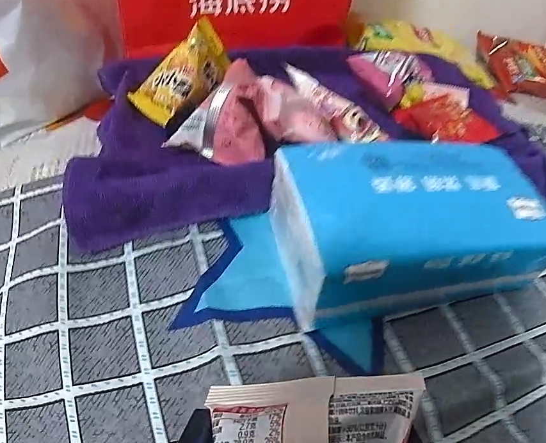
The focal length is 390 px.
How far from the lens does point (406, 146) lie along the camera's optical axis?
0.22 m

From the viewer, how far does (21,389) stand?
16.3 cm

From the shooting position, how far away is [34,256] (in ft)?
0.72

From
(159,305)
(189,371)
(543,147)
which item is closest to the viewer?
(189,371)

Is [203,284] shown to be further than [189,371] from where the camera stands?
Yes

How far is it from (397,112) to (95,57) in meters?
0.29

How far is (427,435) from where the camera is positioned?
0.15 meters

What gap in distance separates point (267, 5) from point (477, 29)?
0.38 m

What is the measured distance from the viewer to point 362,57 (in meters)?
0.31

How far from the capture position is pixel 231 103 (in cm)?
25.8

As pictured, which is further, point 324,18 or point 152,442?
point 324,18

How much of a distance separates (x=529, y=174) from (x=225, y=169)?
239 millimetres

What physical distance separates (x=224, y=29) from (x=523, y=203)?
0.31m

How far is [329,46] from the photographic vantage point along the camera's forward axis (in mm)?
396

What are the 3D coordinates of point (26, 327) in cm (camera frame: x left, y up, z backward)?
(14.1, -5.1, -18.6)

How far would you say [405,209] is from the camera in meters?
0.18

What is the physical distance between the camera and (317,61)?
1.297 feet

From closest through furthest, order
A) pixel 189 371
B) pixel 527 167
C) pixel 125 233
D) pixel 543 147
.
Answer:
1. pixel 189 371
2. pixel 125 233
3. pixel 527 167
4. pixel 543 147

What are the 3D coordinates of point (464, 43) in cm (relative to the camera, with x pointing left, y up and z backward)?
(-29.5, 31.0, -54.4)

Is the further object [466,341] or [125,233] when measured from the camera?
[125,233]

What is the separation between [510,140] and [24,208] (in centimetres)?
39.8

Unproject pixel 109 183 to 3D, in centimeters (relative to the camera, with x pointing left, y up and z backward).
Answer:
(9.3, 2.5, -21.3)

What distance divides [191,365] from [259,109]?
0.18 metres
